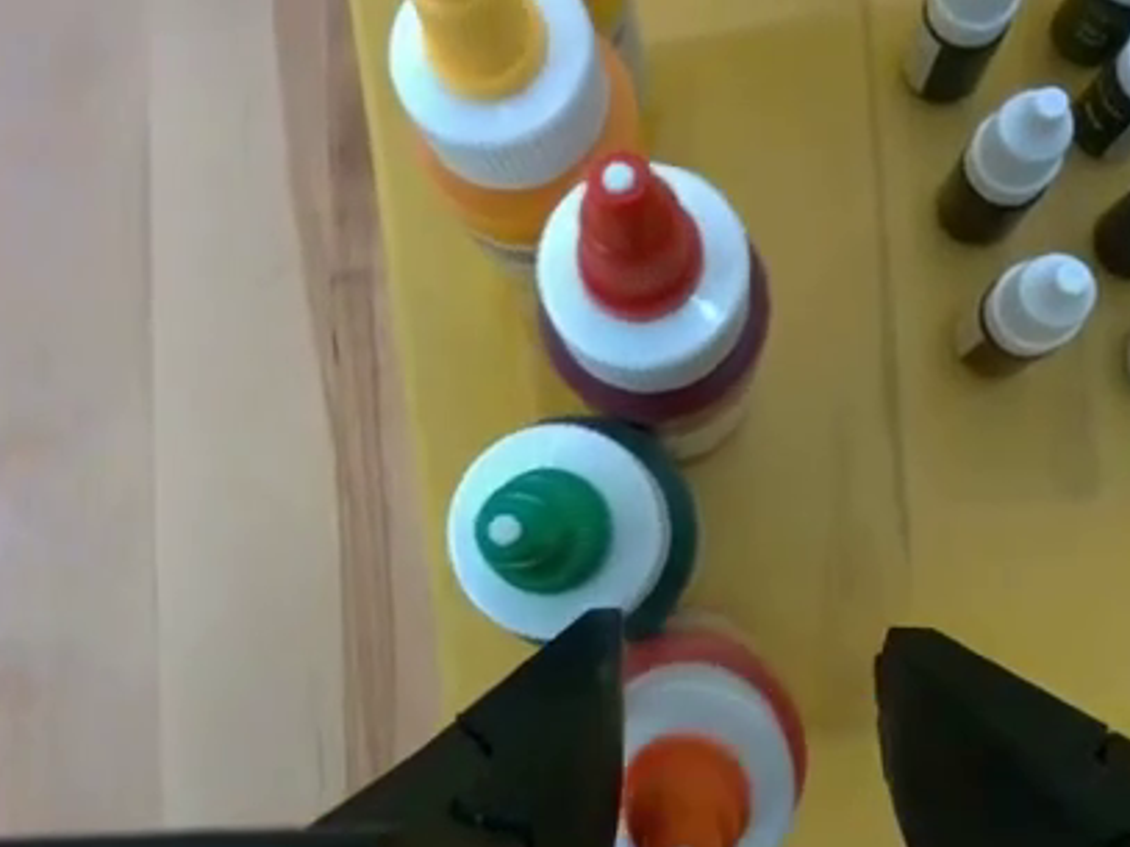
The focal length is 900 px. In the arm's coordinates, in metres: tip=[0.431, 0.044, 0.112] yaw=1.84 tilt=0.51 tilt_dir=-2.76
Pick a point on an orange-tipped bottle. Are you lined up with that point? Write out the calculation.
Orange-tipped bottle: pixel (692, 781)
Where the gripper would land: (752, 647)
Offset right in the picture ≈ -0.008 m
Offset up in the picture ≈ -0.015 m
Picture right, in the arm's axes = (cos(yaw), sin(yaw)) = (cos(1.84), sin(1.84)) = (-0.266, 0.964)
Picture up, in the arm's axes = (-sin(yaw), cos(yaw)) = (-0.964, -0.266)
Move = offset right * picture right + offset up * picture up = -0.008 * (-0.266, 0.964) + (-0.015) * (-0.964, -0.266) = (0.017, -0.004) m
Target = tip + move = (0.431, 0.044) + (0.017, -0.004) = (0.448, 0.040) m
Distance to move = sqrt(0.017^2 + (-0.004)^2) = 0.017 m
Lined up (within 0.02 m)? 0.017 < 0.02, so yes
